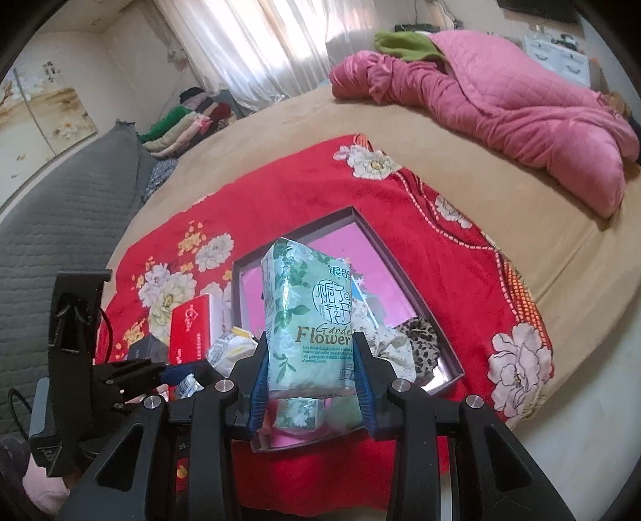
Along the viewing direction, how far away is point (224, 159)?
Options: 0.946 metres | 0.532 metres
0.946 metres
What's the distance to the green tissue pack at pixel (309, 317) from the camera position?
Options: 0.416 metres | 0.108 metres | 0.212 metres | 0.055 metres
0.108 metres
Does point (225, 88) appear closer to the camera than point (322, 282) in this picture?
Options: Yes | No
No
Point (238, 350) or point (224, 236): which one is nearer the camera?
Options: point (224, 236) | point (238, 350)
point (238, 350)
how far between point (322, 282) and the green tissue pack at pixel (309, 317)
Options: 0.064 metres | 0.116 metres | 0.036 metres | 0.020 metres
0.020 metres
